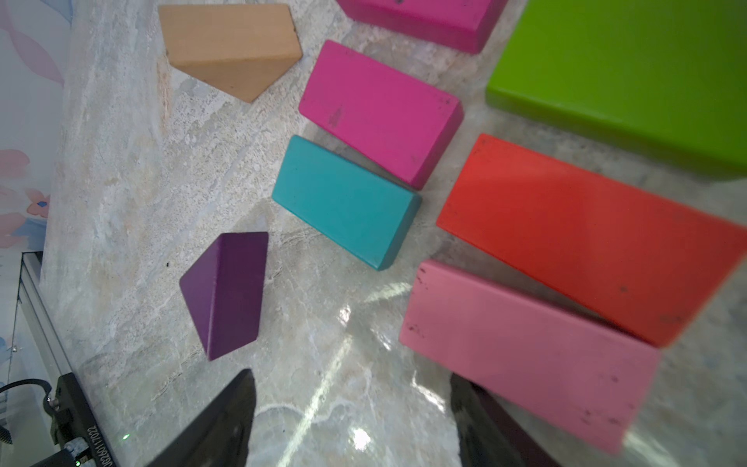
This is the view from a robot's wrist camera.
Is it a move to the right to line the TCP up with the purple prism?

no

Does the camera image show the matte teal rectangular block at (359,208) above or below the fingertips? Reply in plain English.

In the camera image, the matte teal rectangular block at (359,208) is above the fingertips.

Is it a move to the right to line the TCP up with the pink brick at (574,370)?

yes

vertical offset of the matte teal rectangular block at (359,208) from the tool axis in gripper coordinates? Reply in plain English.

It's 2 inches up.

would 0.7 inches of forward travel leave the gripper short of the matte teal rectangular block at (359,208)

yes

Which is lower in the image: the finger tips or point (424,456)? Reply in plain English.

In the image, point (424,456) appears lower than the finger tips.

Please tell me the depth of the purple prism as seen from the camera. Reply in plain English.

Somewhere near 5 inches.

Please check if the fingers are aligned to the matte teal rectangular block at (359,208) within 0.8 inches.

no

